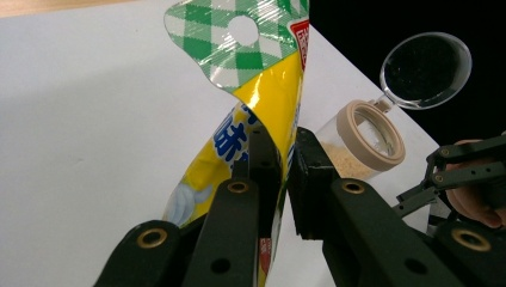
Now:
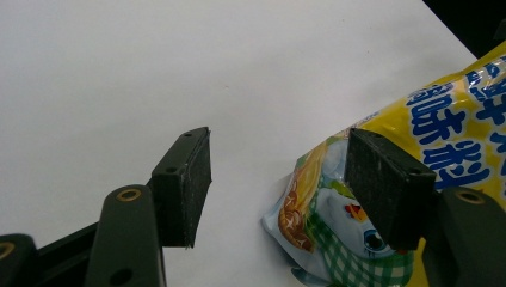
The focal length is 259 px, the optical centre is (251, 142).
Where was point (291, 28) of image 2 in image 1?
[165, 73]
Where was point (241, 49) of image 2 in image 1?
[101, 109]
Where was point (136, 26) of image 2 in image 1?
out of view
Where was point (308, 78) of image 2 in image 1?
[184, 126]
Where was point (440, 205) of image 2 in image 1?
on the gripper
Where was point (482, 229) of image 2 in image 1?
on the gripper
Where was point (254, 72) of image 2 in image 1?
[118, 133]
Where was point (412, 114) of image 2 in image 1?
moved
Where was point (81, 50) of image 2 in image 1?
out of view
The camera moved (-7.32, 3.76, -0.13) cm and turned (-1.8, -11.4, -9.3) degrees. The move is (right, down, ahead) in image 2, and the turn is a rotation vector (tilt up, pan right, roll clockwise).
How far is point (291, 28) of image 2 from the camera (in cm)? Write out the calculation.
In image 1: (165, 73)
Lens distortion: small
Corrected for the turn = (165, 73) rotated by (1.8, 11.4, 9.3) degrees = (231, 59)
Disparity in x = 231 - 291 = -60 px
Pixels from centre = 231 - 251 = -20 px
Depth = (focal length × move right - pixels from centre × move ahead) / disparity = (259 × (-7.32) - (-20) × (-0.13)) / (-60) = (-1895.88 - 2.6) / (-60) = -1898.48 / (-60) = 31.6 cm
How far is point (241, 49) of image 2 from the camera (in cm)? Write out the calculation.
In image 1: (101, 109)
Lens distortion: small
Corrected for the turn = (101, 109) rotated by (1.8, 11.4, 9.3) degrees = (170, 86)
Disparity in x = 170 - 241 = -71 px
Pixels from centre = 170 - 251 = -81 px
Depth = (focal length × move right - pixels from centre × move ahead) / disparity = (259 × (-7.32) - (-81) × (-0.13)) / (-71) = (-1895.88 - 10.53) / (-71) = -1906.41 / (-71) = 26.9 cm
